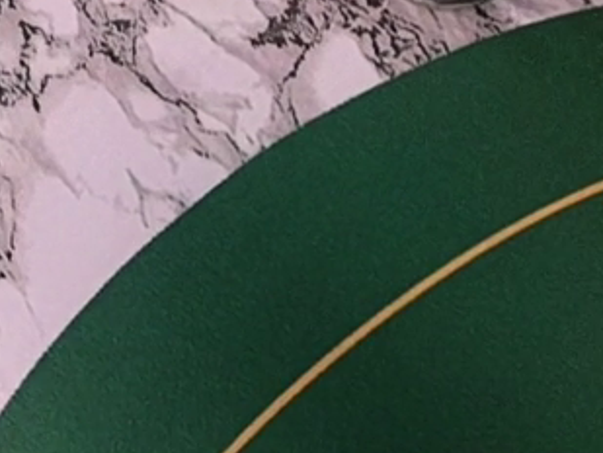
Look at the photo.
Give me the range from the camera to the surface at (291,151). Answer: The camera sees the surface at (291,151) at a depth of 12.2 cm.
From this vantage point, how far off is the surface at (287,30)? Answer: The distance between the lens and the surface at (287,30) is 13.1 cm.
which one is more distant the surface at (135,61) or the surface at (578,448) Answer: Checking the surface at (135,61) against the surface at (578,448), the farther from the camera turns out to be the surface at (135,61).
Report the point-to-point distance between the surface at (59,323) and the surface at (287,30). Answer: The Euclidean distance from the surface at (59,323) to the surface at (287,30) measures 7.1 cm.
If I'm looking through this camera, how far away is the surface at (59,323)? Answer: The z-distance from the camera to the surface at (59,323) is 11.7 cm.
